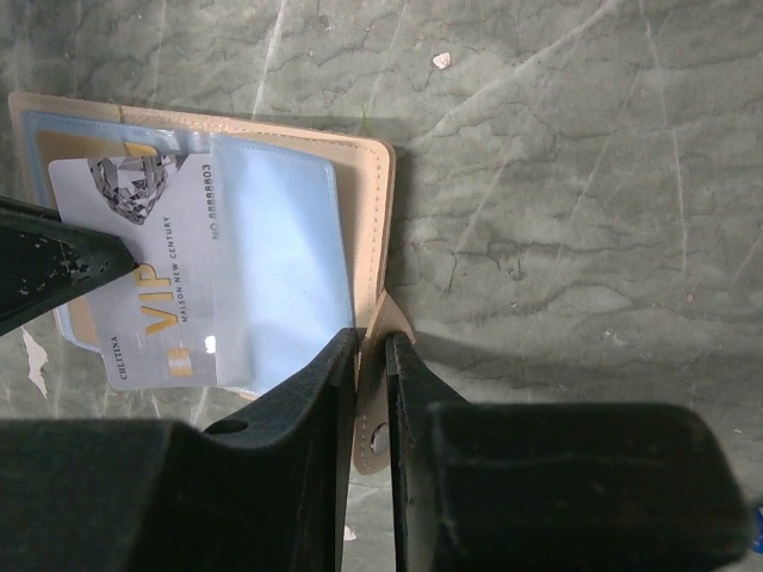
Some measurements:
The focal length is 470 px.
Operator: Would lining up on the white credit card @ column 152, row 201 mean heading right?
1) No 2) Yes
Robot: 1) No
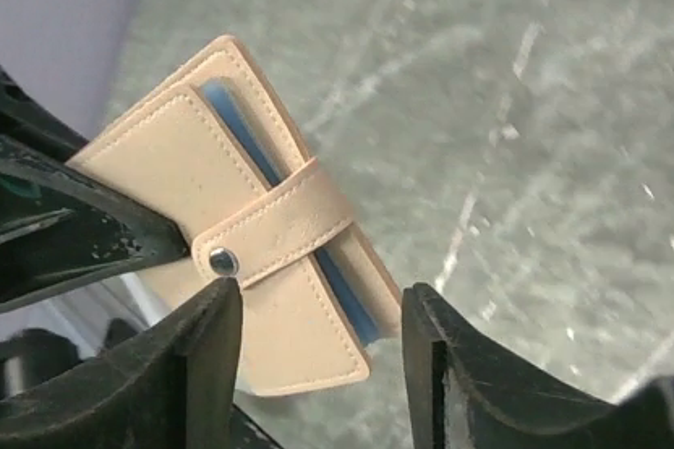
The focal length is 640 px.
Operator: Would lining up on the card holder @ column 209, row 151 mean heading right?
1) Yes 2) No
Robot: 2) No
